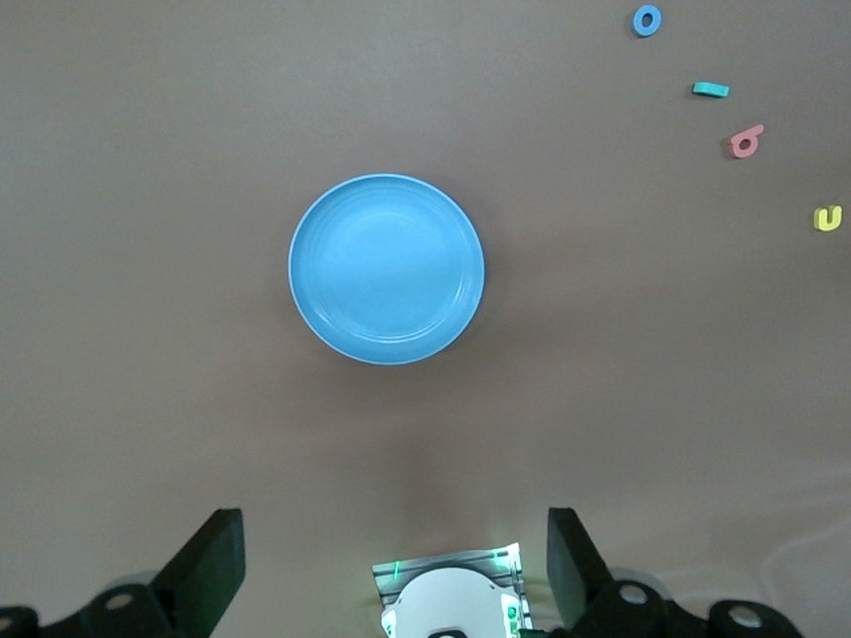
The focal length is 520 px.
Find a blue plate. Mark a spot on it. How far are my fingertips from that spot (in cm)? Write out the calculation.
Where the fingertips would meet: pixel (397, 519), depth ≈ 16.4 cm
Blue plate: pixel (386, 253), depth ≈ 53.2 cm
Forward = object depth - fingertip depth = 53.2 - 16.4 = 36.8 cm
Right of the fingertips ≈ -3.4 cm
Down from the fingertips ≈ -13.6 cm
Straight-line distance = sqrt(forward^2 + right^2 + down^2) = sqrt(36.8^2 + (-3.4)^2 + (-13.6)^2) = 39.4 cm
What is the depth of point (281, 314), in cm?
55.5
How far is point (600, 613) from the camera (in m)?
0.100
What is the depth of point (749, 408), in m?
0.606
